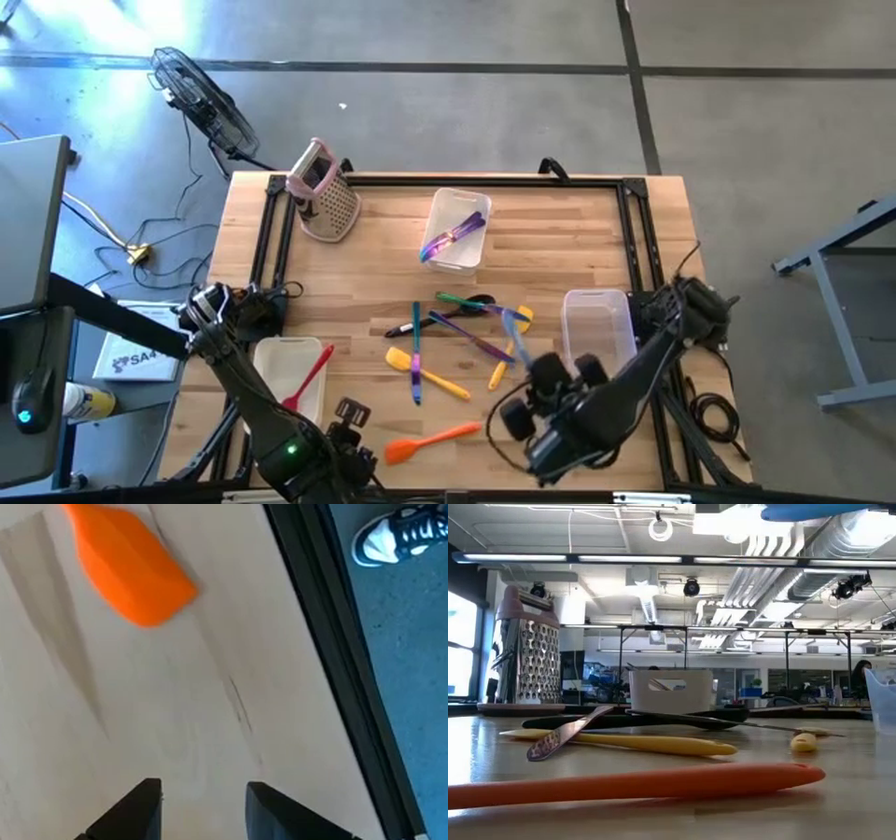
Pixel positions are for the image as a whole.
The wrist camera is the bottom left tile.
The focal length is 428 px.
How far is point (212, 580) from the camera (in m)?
0.22
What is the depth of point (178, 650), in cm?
23.1
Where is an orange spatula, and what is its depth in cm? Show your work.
Location: (121, 563)
Edges: (86, 575), (146, 526)
Size in the image = sqrt((146 - 86)**2 + (575 - 526)**2) = 77 px
Actual size ~ 3.9 cm
Distance = focal length * actual size / size in the image = 428 * 3.9 / 77 = 21.7 cm
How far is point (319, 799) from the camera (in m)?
0.24
